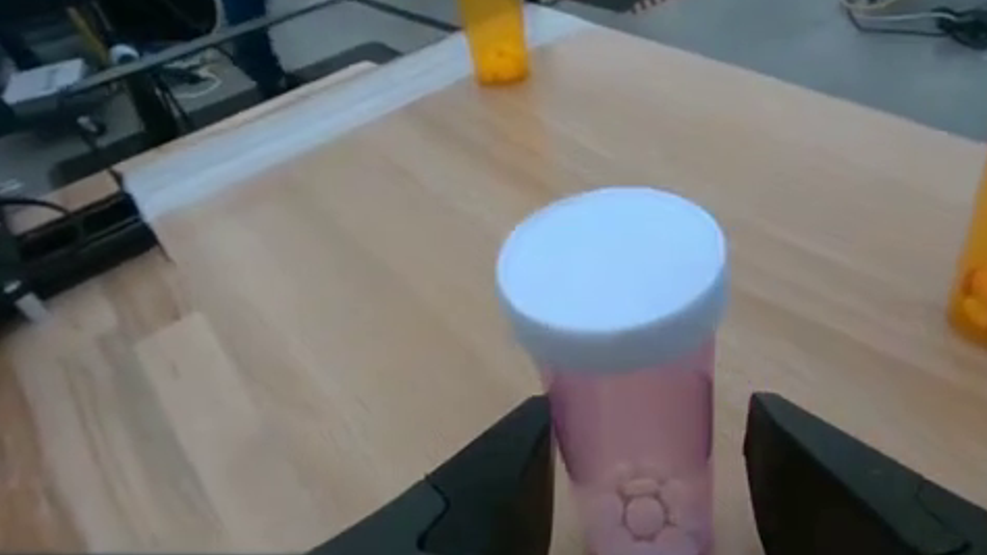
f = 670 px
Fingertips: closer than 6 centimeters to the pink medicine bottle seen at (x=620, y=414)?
Yep
